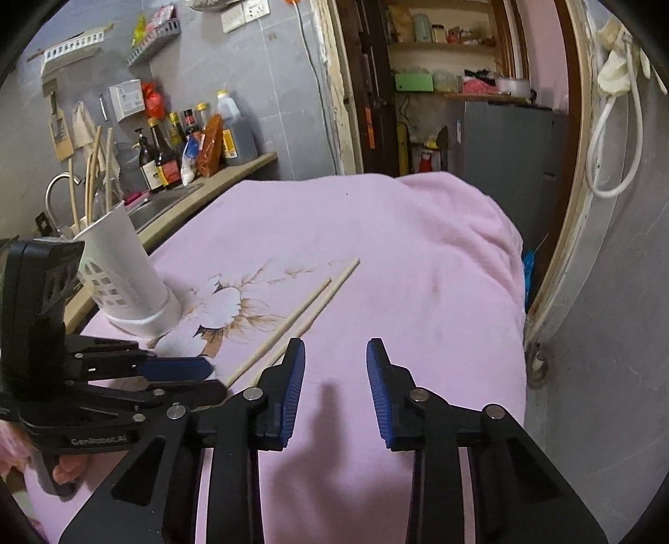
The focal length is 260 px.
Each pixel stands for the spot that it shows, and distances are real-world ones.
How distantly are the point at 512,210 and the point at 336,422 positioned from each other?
1.120 meters

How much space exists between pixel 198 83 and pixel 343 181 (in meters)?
0.756

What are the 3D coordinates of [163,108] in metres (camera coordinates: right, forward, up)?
(-0.662, 0.676, 0.669)

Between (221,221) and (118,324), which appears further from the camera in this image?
(221,221)

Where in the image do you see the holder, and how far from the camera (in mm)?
(126,272), 173 mm

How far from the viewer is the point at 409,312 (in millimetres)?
186

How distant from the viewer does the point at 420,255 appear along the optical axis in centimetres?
23.0

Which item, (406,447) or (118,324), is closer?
(406,447)

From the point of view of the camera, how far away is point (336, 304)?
8.23 inches

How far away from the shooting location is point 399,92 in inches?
56.03

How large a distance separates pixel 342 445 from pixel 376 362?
65mm

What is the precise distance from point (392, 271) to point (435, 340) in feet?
0.263

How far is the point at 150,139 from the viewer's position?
26.09 inches

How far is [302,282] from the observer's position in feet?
0.773

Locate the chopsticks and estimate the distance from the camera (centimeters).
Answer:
[310, 314], 20.6 centimeters

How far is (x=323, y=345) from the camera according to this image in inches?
7.11

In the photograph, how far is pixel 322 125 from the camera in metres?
0.627

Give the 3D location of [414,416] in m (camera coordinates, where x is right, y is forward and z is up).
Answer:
(0.026, 0.071, -0.044)

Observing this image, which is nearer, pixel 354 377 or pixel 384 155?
pixel 354 377
